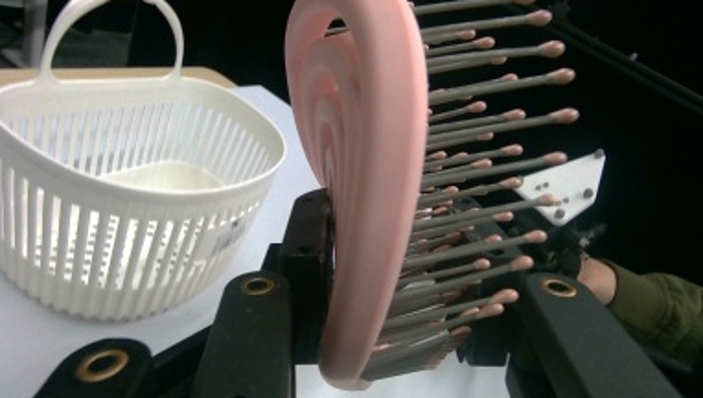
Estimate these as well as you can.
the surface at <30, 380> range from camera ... 18.7 cm
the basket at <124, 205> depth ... 17.4 cm
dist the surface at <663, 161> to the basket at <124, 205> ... 128.5 cm
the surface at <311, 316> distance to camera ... 7.8 cm
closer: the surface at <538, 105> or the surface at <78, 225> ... the surface at <78, 225>
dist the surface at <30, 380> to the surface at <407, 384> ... 22.6 cm
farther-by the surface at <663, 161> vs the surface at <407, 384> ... 76.5 cm
